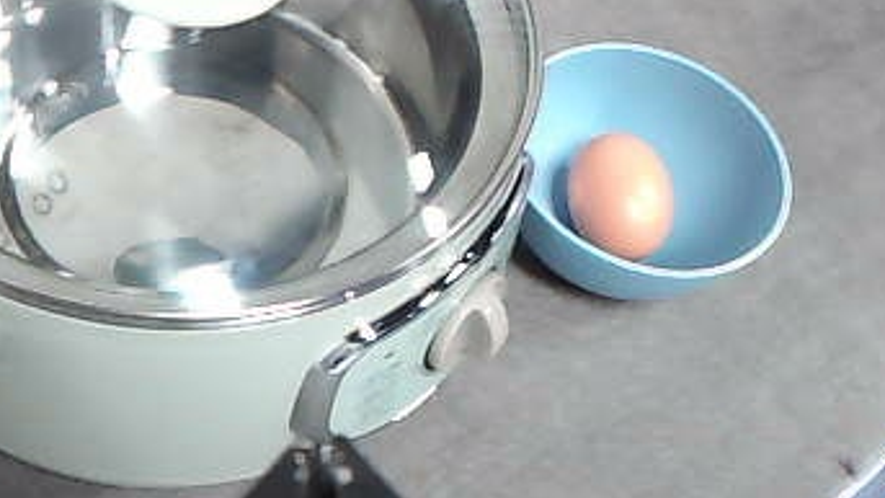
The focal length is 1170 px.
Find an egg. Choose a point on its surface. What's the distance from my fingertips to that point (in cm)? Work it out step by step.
Where the fingertips would meet: pixel (320, 476), depth ≈ 13.3 cm
Egg: pixel (620, 192), depth ≈ 48.4 cm
Forward = object depth − fingertip depth = 48.4 − 13.3 = 35.1 cm
Right of the fingertips ≈ 12.4 cm
Down from the fingertips ≈ -4.6 cm
Total distance = √(forward² + right² + down²) = √(35.1² + 12.4² + (-4.6)²) = 37.5 cm
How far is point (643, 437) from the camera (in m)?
0.468
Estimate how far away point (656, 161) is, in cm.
50.6
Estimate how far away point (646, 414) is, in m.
0.474
